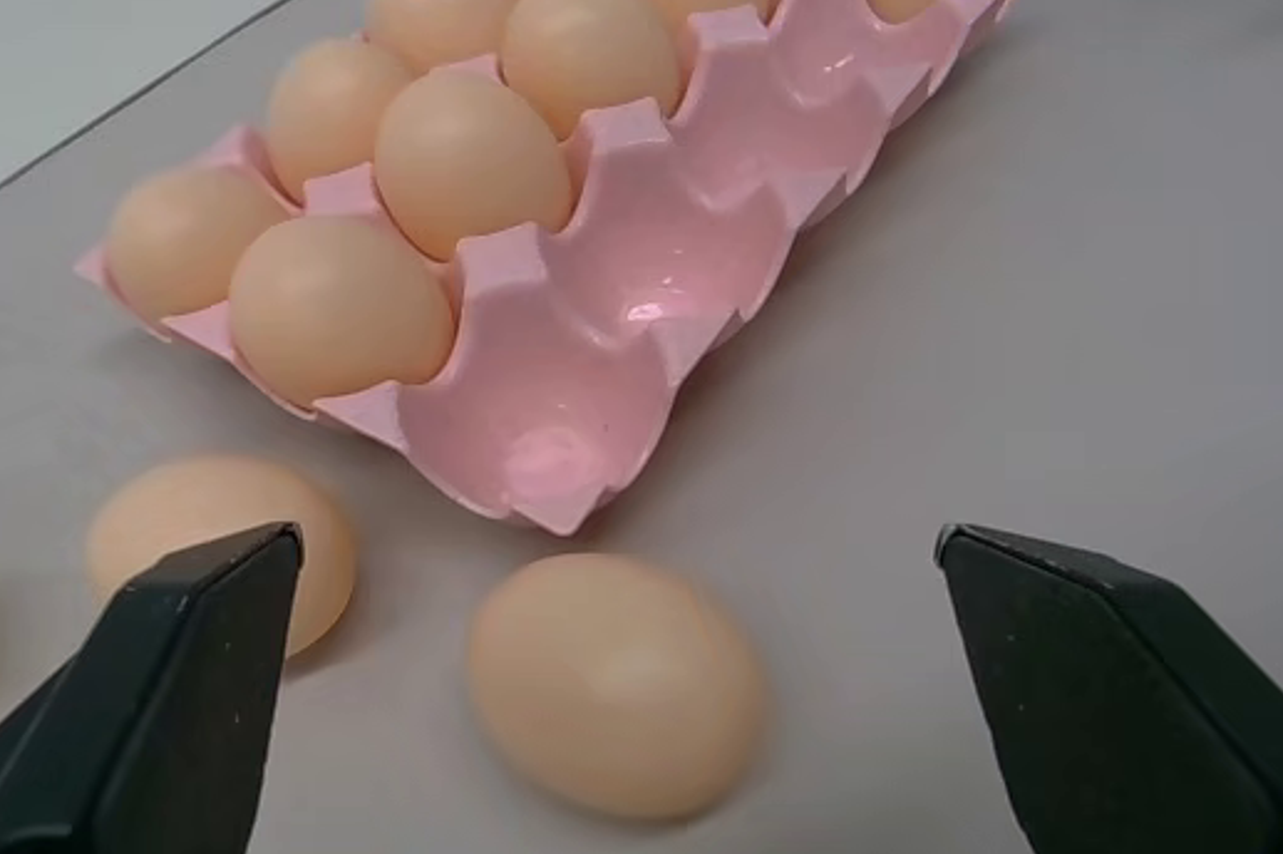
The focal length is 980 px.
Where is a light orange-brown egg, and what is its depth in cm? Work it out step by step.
Location: (470, 162)
Endpoints: (377, 183), (552, 135)
Size in the image = √((552 − 377)² + (183 − 135)²) = 181 px
Actual size ≈ 3.7 cm
Depth = focal length × actual size ÷ size in the image = 980 × 3.7 ÷ 181 = 20.0 cm
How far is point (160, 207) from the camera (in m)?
0.20
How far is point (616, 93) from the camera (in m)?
0.21
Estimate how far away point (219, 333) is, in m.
0.19
